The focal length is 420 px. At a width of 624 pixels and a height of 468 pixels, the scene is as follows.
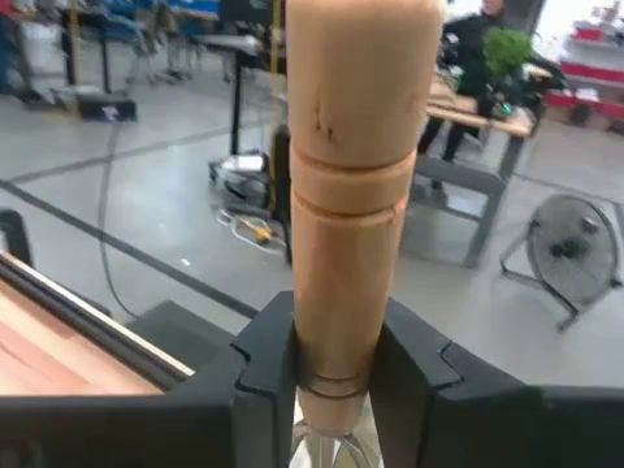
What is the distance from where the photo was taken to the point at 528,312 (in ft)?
7.427

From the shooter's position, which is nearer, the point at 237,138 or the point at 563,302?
the point at 563,302

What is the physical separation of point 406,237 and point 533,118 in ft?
3.295

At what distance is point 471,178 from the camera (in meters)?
2.485

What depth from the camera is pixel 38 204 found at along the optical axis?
8.292 ft

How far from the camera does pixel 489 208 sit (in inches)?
98.23

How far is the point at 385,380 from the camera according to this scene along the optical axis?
0.083m

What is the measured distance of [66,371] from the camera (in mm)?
434

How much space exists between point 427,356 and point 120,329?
0.489 m

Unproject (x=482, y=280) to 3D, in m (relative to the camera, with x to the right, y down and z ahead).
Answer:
(0.989, 0.269, 2.490)

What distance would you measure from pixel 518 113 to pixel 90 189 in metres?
2.755

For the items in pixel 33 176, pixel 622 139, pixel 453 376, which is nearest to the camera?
pixel 453 376

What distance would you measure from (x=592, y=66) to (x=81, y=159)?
5977 mm

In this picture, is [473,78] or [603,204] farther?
[603,204]

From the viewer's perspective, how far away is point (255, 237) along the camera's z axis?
2555 mm

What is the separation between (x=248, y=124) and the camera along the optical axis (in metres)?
4.351

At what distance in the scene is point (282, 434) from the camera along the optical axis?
0.076 metres

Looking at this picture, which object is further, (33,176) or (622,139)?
(622,139)

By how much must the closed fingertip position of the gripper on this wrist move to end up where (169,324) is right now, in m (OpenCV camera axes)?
(-0.267, 0.147, 0.648)

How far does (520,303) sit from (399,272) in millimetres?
658

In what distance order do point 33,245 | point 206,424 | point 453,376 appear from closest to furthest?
point 206,424
point 453,376
point 33,245

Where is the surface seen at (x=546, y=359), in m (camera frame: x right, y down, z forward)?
(1.059, 0.568, 1.943)

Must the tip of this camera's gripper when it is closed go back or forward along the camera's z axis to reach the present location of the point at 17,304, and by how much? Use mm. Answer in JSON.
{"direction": "forward", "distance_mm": 397}

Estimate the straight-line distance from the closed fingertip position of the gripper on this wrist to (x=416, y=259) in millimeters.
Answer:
2569

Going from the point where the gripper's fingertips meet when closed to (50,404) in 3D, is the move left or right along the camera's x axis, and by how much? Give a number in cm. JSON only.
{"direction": "left", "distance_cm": 2.6}

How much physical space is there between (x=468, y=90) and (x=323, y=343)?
2.908 m

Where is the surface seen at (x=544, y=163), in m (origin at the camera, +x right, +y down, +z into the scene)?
(2.584, -0.790, 4.818)
